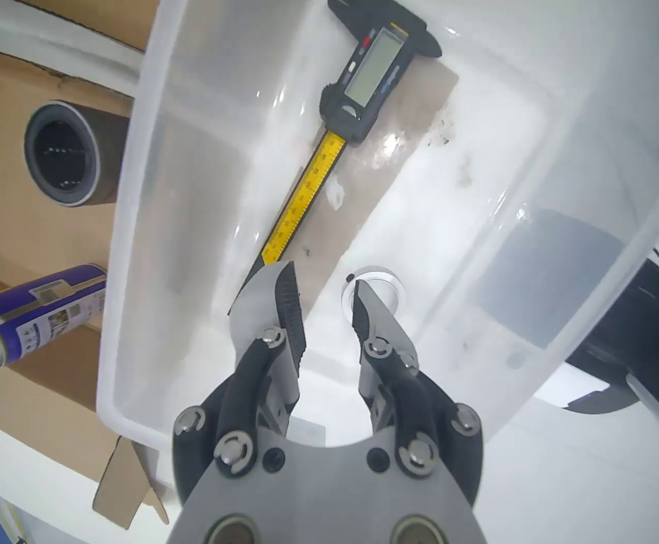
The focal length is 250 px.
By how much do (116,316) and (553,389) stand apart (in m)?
0.925

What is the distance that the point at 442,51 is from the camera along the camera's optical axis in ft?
0.495

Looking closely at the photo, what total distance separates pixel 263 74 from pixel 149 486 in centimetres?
45.3

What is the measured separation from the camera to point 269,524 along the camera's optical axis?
0.046 m

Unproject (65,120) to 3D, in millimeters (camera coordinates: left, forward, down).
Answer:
(126, 108, -73)

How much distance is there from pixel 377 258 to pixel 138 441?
19.1cm

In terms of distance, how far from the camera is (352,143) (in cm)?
16.7

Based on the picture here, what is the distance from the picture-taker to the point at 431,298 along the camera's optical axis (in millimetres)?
200

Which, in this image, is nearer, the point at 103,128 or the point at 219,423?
the point at 219,423

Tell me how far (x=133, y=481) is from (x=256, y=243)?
283 mm

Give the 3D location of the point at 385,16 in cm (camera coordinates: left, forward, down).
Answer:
(-3.2, 13.8, -14.5)

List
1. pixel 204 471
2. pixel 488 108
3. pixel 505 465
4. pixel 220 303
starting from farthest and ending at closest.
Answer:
pixel 505 465 > pixel 220 303 > pixel 488 108 > pixel 204 471

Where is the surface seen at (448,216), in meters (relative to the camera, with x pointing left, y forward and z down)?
(-0.085, 0.181, -0.040)

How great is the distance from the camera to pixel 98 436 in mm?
196

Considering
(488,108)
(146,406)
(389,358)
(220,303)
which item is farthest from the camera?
(220,303)

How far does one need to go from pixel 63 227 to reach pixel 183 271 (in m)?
0.149

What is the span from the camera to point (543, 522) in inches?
41.50

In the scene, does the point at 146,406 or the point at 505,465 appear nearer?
the point at 146,406

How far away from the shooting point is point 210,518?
0.046 m

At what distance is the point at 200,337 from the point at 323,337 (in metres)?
0.113

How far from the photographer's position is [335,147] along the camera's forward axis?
0.529 feet

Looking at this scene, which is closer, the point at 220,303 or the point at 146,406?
the point at 146,406

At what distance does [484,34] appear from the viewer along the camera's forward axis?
14.7 centimetres
